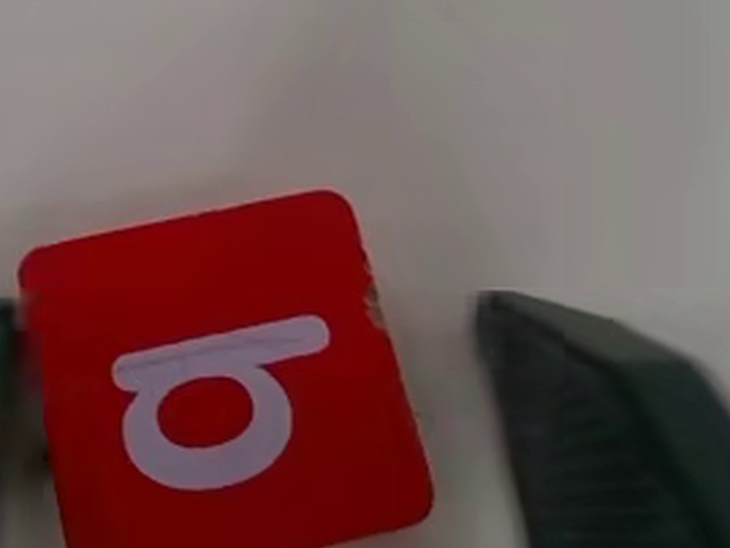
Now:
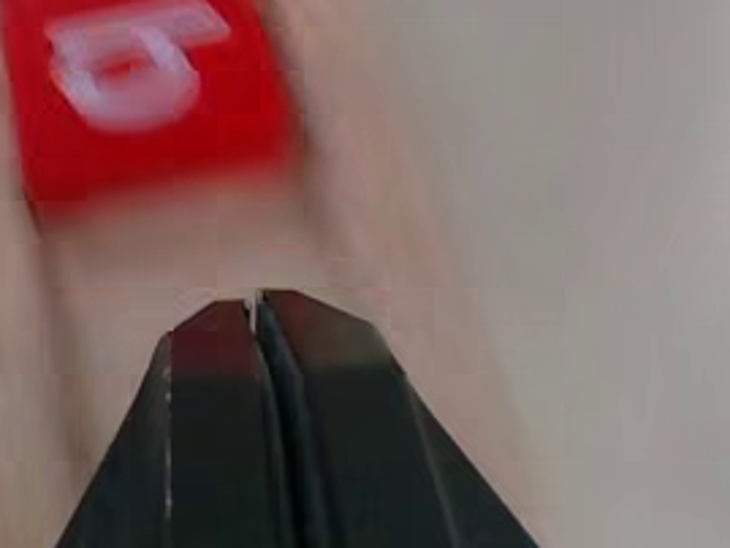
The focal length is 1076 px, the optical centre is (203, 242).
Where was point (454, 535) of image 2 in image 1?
on the gripper
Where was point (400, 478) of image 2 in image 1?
on the gripper
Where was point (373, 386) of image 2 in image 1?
on the gripper
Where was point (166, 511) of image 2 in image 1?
on the gripper
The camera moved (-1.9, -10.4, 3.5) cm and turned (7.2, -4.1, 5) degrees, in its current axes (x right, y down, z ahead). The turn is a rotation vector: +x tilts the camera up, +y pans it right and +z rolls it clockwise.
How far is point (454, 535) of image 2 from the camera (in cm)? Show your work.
Same point in image 1: it moves with the camera, so can't triangulate
Depth ≈ 6.3 cm
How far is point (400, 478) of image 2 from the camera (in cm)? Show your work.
Same point in image 1: it moves with the camera, so can't triangulate
Depth ≈ 6.5 cm
